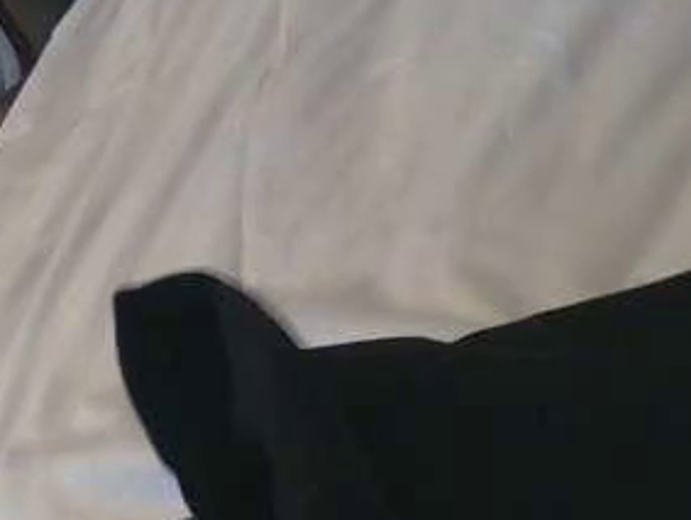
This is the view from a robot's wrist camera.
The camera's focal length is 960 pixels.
- Looking from the camera, how much further away is the spot at (45, 345) than the spot at (347, 152)?
- 8.3cm
- Is the spot at (572, 189) nearer to the point the photo was taken from than the spot at (589, 418)?
- no
- Quick one: depth of the spot at (533, 303)?
- 33.6cm
- whats closer to the camera the spot at (662, 211) or the spot at (538, 25)
- the spot at (662, 211)
- Give the 3D distance separating the spot at (533, 303) and the spot at (347, 152).
- 19.4cm
- Can you estimate how far the spot at (538, 25) is from the spot at (572, 189)?
- 12.8cm
